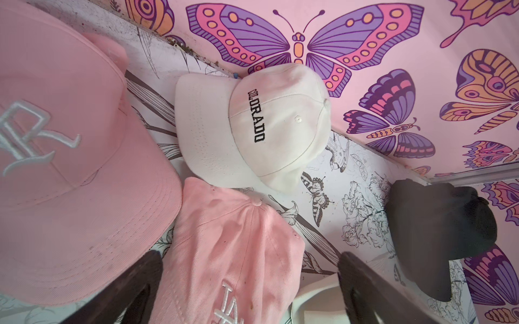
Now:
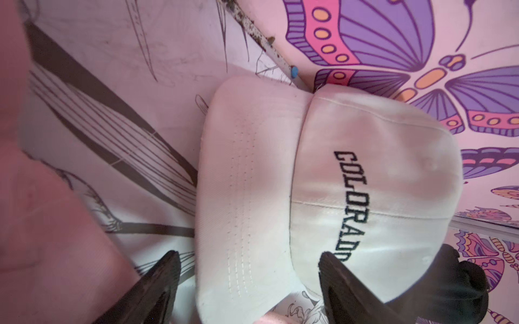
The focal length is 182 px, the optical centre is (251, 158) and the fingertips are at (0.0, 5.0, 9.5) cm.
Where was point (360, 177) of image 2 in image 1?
[256, 94]
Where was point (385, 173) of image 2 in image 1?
[267, 87]
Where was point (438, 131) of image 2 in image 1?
[295, 66]
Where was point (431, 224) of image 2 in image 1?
[290, 97]
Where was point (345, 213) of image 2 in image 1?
[251, 111]
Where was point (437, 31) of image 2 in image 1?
[277, 27]
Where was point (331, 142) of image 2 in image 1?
[246, 89]
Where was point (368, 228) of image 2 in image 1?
[263, 113]
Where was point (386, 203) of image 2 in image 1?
[266, 97]
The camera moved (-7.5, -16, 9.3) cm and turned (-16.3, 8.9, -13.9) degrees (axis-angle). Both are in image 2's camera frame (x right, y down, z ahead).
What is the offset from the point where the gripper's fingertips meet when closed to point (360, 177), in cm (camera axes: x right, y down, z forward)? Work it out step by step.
Match in image 1: (256, 94)
Lens distortion: small
Corrected for the turn = (256, 94) rotated by (16.3, -8.9, 13.9) degrees = (251, 28)
Parallax in y = 28 - 177 = -149 px
Pixels from centre = 28 - 158 = -130 px
Depth = (focal length × move down - pixels from centre × move ahead) / parallax = (182 × (-16) - (-130) × 9.3) / (-149) = (-2912 - (-1209)) / (-149) = -1703 / (-149) = 11.4 cm
Right of the camera = (x - centre x) × depth / focal length = (360 - 251) × 11.4 / 182 = 6.8 cm
Down from the camera = (y - centre y) × depth / focal length = (177 - 158) × 11.4 / 182 = 1.2 cm
Offset = (right, down, depth) - fingertips = (6.8, 1.2, 11.4) - (0.0, 5.0, 9.5) = (6.8, -3.8, 1.9) cm
If I closed now, would that point be between the fingertips? no
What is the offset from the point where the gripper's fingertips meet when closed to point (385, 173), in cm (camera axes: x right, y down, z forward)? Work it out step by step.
Match in image 1: (267, 87)
Lens distortion: small, but non-square pixels can throw off triangulation
Estimated depth ≈ 12.0 cm
Right of the camera = (x - centre x) × depth / focal length = (385 - 251) × 12.0 / 182 = 8.8 cm
Down from the camera = (y - centre y) × depth / focal length = (173 - 158) × 12.0 / 182 = 1.0 cm
Offset = (right, down, depth) - fingertips = (8.8, 1.0, 12.0) - (0.0, 5.0, 9.5) = (8.8, -4.0, 2.5) cm
If I closed now, would that point be between the fingertips? no
